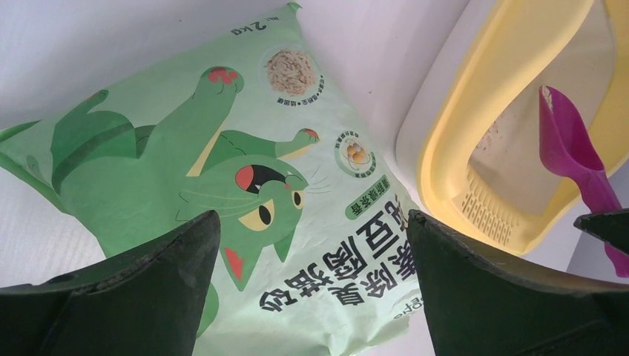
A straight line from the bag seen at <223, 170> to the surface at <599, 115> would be 56.8 cm long.
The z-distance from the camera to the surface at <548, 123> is 36.7 cm.
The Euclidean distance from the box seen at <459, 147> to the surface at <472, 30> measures 15.0 cm.
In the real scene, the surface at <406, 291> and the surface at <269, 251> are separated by 10.7 cm, point to point.
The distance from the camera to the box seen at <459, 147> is 31.1 cm.
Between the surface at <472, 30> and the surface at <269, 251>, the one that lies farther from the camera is the surface at <472, 30>.
